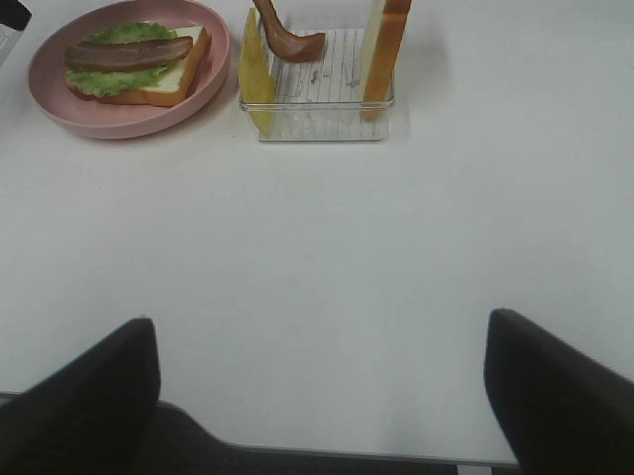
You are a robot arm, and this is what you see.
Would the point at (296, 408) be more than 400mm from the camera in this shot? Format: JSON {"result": false}
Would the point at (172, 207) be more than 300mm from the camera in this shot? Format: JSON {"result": true}
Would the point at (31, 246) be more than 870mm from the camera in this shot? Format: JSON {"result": false}
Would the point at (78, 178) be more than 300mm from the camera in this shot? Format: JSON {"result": true}
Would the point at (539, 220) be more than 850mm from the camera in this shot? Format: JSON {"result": false}
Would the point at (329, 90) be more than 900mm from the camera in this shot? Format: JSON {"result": false}
